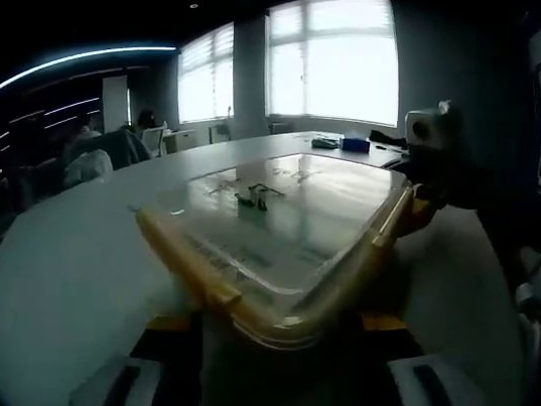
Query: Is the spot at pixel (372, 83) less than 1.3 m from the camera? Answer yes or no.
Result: No.
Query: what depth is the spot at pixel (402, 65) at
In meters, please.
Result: 1.546
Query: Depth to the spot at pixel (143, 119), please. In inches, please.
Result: 91.6
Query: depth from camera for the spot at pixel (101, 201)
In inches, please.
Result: 16.2
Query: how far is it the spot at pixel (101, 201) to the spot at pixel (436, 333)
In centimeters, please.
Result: 65.0
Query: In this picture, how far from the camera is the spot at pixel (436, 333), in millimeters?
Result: 110
